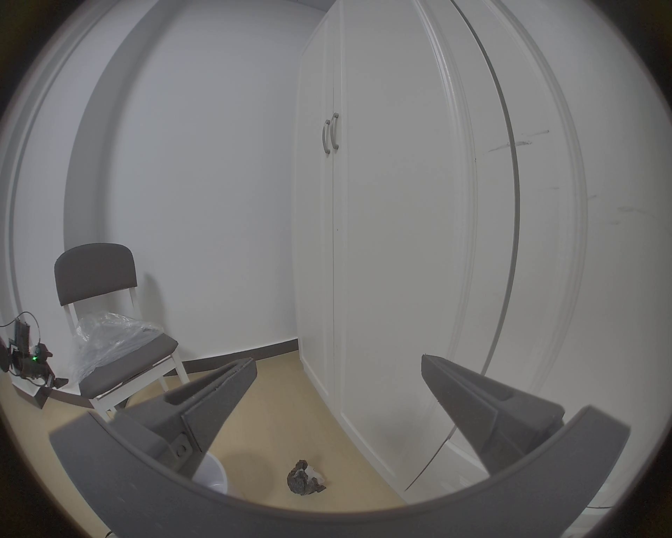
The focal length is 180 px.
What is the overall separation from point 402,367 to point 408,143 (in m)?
0.39

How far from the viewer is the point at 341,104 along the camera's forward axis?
375 mm

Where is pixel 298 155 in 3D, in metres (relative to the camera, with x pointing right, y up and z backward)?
(-0.155, 0.475, -0.674)

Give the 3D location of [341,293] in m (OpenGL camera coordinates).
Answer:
(0.016, -0.064, -0.479)

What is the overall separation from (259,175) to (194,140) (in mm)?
405

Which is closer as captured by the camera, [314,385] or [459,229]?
[459,229]

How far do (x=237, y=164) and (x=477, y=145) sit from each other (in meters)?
1.02

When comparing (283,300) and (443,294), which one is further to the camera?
(283,300)

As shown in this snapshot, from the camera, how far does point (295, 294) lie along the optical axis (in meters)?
0.87

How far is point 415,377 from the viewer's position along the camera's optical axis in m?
0.28

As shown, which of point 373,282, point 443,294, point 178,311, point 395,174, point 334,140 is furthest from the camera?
point 178,311

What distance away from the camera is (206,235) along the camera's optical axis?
0.79 meters

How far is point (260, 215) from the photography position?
3.005ft

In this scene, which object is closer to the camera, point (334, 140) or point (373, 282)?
point (373, 282)

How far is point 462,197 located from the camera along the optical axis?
7.46 inches

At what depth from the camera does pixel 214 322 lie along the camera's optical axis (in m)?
0.88

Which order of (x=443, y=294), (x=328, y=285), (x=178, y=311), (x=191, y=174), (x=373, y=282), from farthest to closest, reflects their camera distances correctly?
1. (x=178, y=311)
2. (x=191, y=174)
3. (x=328, y=285)
4. (x=373, y=282)
5. (x=443, y=294)

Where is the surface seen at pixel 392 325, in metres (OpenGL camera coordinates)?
(0.107, -0.107, -0.328)

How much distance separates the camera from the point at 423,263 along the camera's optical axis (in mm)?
258

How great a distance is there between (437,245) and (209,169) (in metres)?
1.04

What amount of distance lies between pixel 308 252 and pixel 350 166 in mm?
353

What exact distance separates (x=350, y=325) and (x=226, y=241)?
781 mm

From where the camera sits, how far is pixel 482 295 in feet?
0.59
